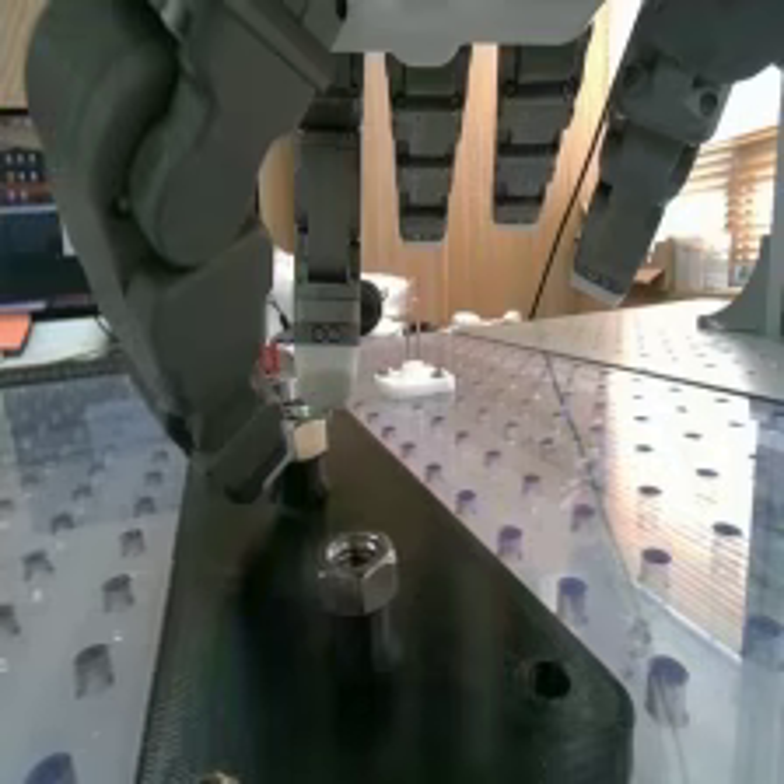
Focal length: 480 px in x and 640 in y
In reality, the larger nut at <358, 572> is 1.2 cm wide.
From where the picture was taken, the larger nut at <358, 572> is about 7.5 cm away.
